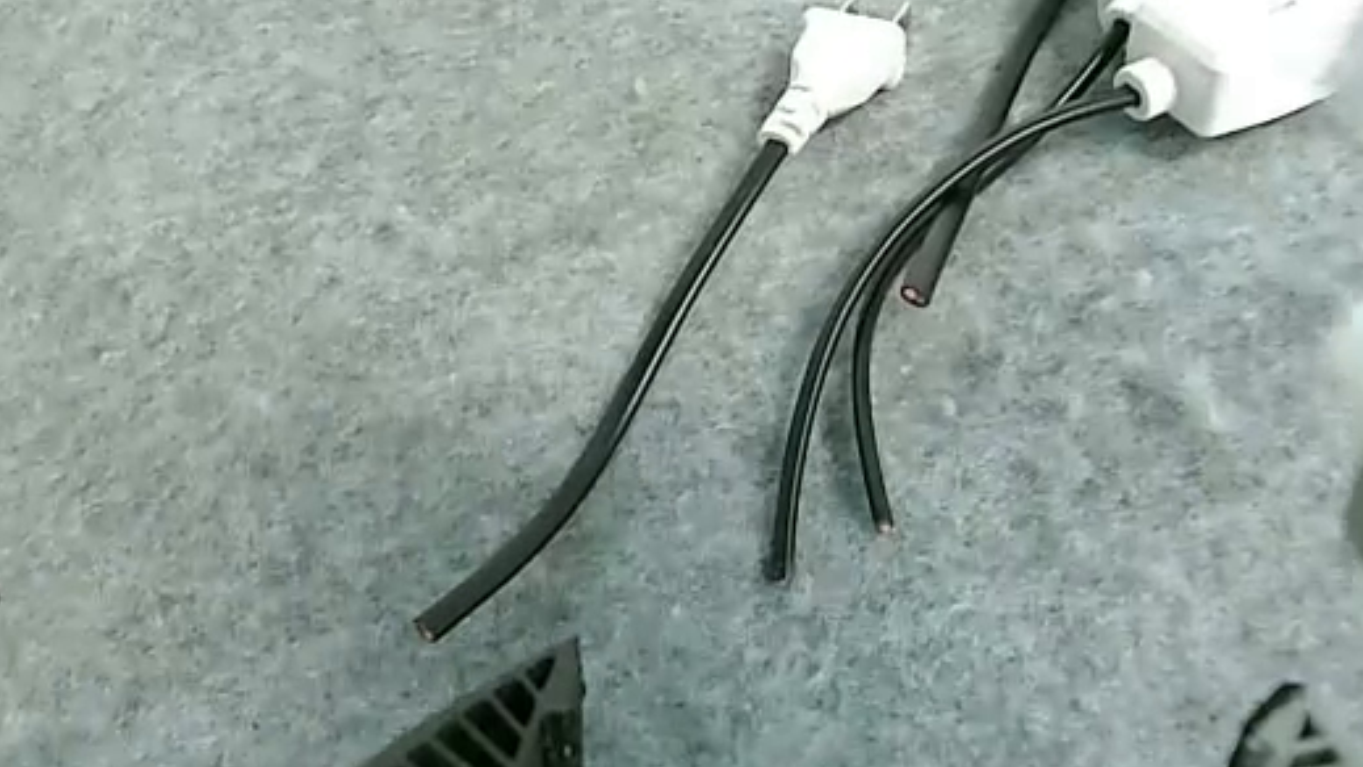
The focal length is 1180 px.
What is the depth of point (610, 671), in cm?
20.6
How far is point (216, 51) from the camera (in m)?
0.317
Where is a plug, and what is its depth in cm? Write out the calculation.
Position in the image: (852, 53)
Edges: (791, 57), (879, 91)
Size in the image = √((879 − 791)² + (91 − 57)²) = 94 px
Real size ≈ 2.0 cm
Depth = focal length × real size / size in the image = 1180 × 2.0 / 94 = 25.1 cm
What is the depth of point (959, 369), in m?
0.220
